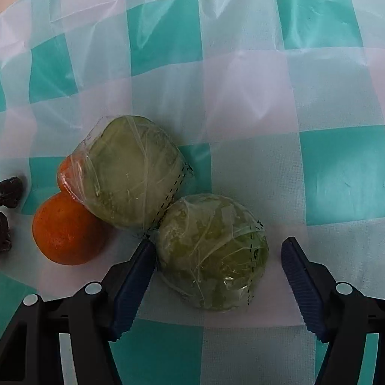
Pixel (x=131, y=21): more than 20 centimetres from the lens or not? Reply YES or NO.
NO.
What distance is pixel (x=326, y=274) from the camera at? No need to be exact. Tell me briefly.
Estimated at 8 centimetres.
Can you tell how far the checked tabletop at (x=329, y=95) is from the camera? No need to be exact. Tell me briefly.
Around 11 centimetres.
Looking at this photo, what's the depth of pixel (x=179, y=188)? No need to be exact. Tell me briefly.
About 13 centimetres from the camera.
What's the straight distance from the checked tabletop at (x=329, y=95) over to pixel (x=131, y=21)? No need to be exact. Tell me briefly.
Around 15 centimetres.
what's the real distance pixel (x=138, y=152) to pixel (x=284, y=266)
No need to be exact. Tell me briefly.
About 10 centimetres, straight-line.
Give me the direct distance from pixel (x=179, y=188) to pixel (x=162, y=375). No need to be exact. Tell me briefly.
Roughly 10 centimetres.
